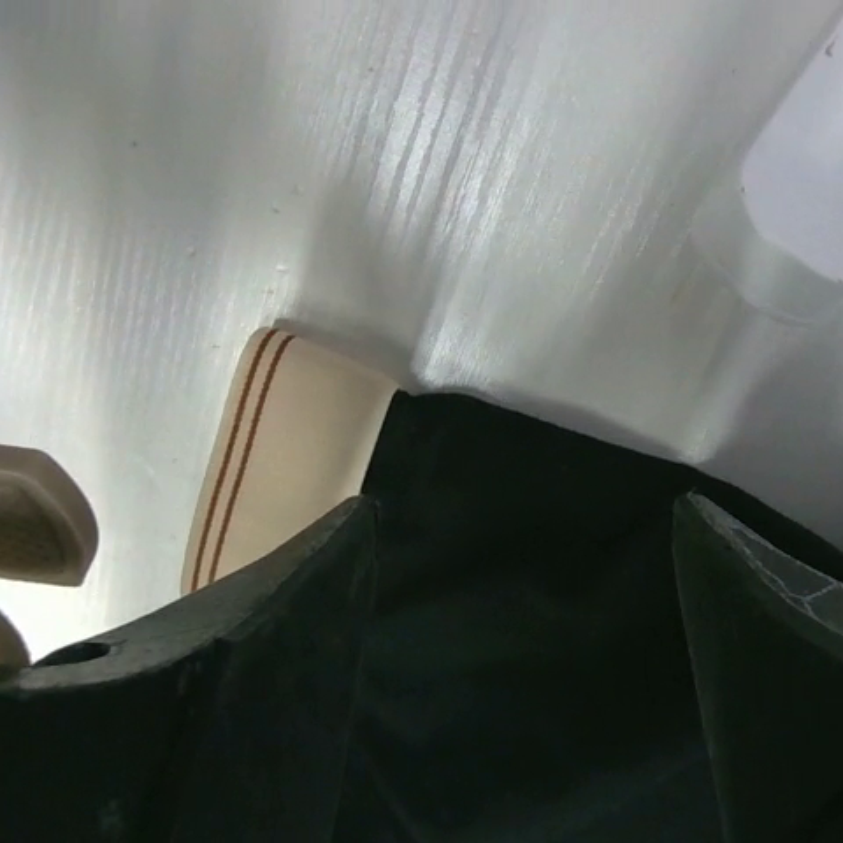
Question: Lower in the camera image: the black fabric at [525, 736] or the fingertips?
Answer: The black fabric at [525, 736]

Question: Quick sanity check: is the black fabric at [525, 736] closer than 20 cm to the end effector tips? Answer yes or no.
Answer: Yes

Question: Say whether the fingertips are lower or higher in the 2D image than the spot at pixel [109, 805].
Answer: Higher

